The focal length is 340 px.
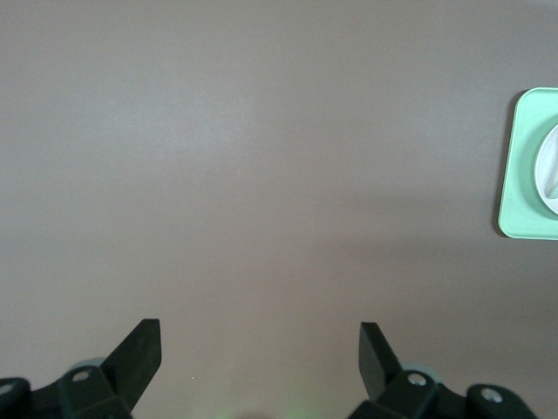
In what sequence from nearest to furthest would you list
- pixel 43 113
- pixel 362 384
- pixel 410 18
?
pixel 410 18, pixel 43 113, pixel 362 384

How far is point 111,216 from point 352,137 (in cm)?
47.6

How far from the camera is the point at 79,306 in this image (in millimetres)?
673

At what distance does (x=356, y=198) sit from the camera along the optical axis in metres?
0.625

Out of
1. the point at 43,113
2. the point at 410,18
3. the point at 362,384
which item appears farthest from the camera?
the point at 362,384

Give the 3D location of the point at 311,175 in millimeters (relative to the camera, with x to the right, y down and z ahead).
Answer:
(55, -70, 620)

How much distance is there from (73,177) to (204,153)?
0.835 ft

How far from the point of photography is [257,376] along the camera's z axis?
687 mm

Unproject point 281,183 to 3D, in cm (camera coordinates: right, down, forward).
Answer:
(-0.1, -5.4, 62.4)

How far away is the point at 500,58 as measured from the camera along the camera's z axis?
0.581m

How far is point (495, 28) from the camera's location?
1.884 ft

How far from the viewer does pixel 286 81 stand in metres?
0.596

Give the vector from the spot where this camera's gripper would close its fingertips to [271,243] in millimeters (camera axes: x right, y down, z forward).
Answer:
(-9, -4, 479)

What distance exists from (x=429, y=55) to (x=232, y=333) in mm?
633

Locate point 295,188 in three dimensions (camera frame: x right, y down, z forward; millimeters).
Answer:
(25, -45, 625)

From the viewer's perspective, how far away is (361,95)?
0.596 m

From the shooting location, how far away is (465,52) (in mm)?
581

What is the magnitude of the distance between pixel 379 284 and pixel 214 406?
426 millimetres

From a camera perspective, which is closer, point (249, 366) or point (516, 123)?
point (516, 123)

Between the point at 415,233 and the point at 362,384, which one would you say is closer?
the point at 415,233

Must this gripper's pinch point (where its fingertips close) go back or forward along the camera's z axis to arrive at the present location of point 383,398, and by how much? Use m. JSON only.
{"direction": "back", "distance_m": 0.072}

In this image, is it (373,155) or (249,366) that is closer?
(373,155)

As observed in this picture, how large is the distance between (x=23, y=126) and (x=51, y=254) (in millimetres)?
246

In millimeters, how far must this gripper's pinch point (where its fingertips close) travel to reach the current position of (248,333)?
542

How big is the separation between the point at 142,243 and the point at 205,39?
1.285ft

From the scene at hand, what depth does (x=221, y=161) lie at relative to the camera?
0.621 metres

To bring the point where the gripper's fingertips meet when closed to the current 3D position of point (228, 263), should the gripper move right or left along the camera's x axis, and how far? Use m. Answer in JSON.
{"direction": "left", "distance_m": 0.091}
